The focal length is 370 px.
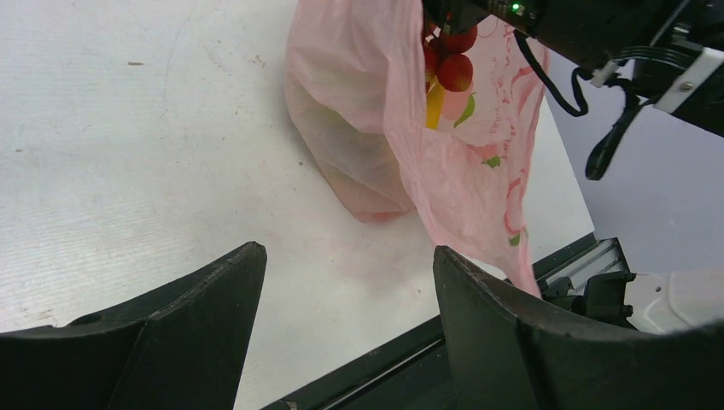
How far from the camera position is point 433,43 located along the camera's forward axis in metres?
0.32

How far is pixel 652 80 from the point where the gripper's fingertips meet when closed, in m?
0.21

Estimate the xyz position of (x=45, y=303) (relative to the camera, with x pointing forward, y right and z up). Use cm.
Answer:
(27.8, -23.9, -7.1)

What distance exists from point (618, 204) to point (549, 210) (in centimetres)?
18.5

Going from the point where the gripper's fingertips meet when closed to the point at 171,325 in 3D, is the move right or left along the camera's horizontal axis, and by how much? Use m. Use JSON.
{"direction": "left", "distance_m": 0.035}

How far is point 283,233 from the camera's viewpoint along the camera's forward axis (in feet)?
1.27

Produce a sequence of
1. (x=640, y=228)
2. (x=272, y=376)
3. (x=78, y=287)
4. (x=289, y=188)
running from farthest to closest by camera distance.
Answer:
(x=640, y=228) → (x=289, y=188) → (x=272, y=376) → (x=78, y=287)

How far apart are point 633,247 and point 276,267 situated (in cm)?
70.8

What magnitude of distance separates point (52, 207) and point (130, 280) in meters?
0.08

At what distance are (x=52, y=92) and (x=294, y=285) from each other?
27.2 centimetres

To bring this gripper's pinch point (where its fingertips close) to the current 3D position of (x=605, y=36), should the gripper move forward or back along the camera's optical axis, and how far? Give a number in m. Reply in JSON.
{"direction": "forward", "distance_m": 0.073}

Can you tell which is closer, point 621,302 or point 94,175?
point 94,175

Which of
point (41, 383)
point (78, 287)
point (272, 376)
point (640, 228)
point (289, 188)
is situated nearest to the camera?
point (41, 383)

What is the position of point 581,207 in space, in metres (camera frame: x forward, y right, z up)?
(0.713, 0.431, 0.003)

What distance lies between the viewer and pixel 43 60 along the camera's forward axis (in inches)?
12.30

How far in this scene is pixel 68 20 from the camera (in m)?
0.33

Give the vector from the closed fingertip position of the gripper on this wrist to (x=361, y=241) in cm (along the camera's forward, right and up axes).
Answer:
(28.7, 0.7, -2.0)

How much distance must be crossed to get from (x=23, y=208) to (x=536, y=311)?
0.36 metres

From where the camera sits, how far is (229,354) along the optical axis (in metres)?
0.11

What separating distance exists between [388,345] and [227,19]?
1.353 ft

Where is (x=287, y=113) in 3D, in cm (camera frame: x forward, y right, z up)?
(42.3, -8.3, 11.1)

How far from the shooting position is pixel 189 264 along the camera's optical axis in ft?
1.10

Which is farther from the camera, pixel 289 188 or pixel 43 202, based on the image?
pixel 289 188

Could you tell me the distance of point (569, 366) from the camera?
52 millimetres

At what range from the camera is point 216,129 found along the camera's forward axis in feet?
1.24

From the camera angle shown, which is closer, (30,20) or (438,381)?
(30,20)

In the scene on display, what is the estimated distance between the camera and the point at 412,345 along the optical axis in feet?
1.45
